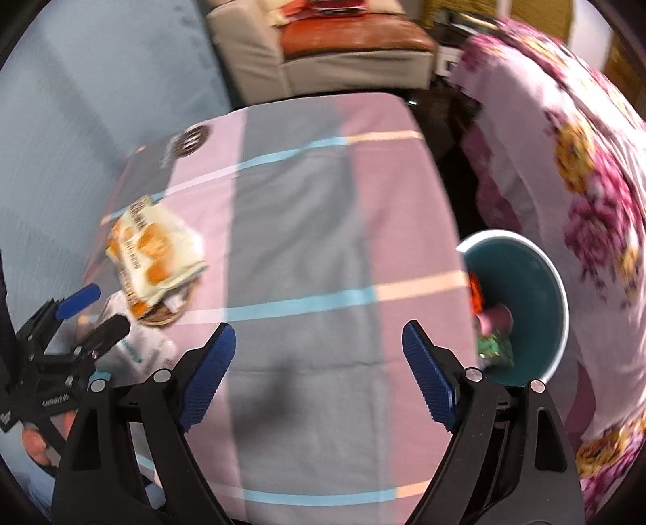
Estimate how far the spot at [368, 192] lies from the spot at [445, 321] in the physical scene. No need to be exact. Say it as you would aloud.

One hundred sixty-one millimetres.

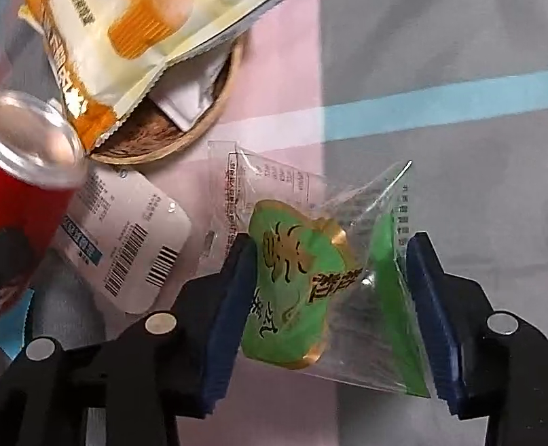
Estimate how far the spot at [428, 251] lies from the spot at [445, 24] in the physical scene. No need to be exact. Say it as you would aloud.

Ninety-seven millimetres.

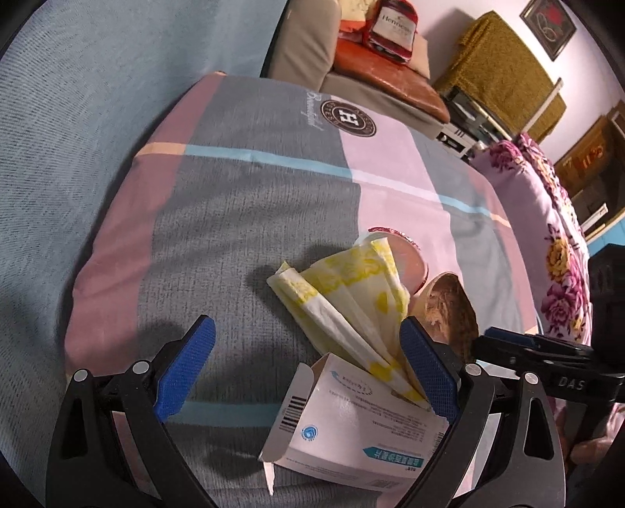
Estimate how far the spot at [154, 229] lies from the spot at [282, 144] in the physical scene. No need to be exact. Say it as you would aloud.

One hundred forty-two millimetres.

